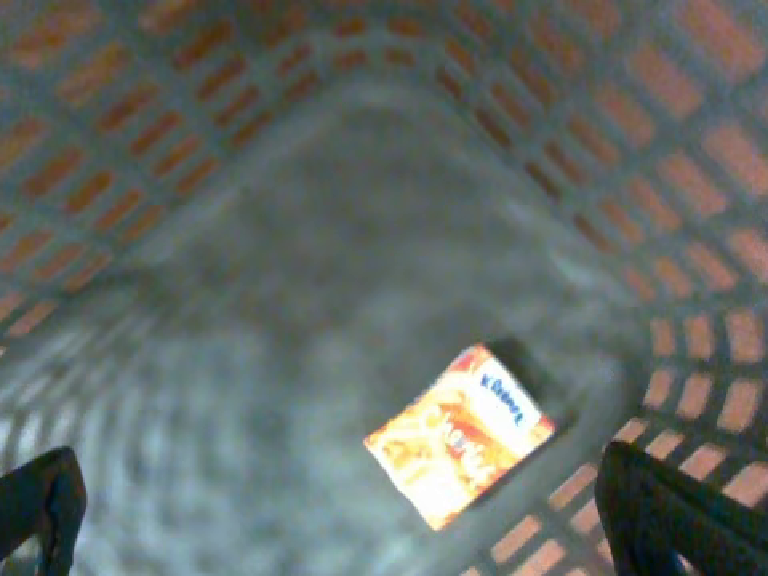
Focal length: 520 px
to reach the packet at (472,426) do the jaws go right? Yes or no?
Yes
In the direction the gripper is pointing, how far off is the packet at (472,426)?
0.117 meters
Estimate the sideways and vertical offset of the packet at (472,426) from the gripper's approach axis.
0.060 meters right, then 0.091 meters down
